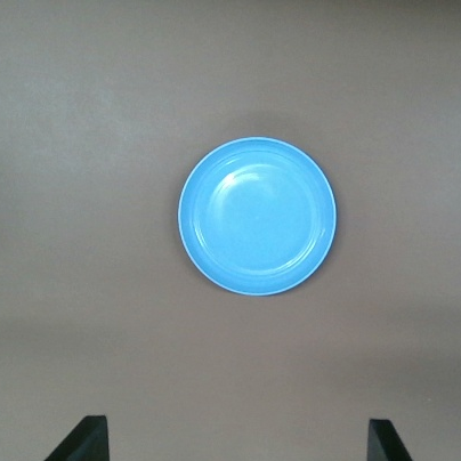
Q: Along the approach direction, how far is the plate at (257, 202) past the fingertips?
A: Close to 41.8 centimetres.
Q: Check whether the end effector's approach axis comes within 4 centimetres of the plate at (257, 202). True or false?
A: false
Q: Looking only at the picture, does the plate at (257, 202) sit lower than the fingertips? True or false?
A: False.
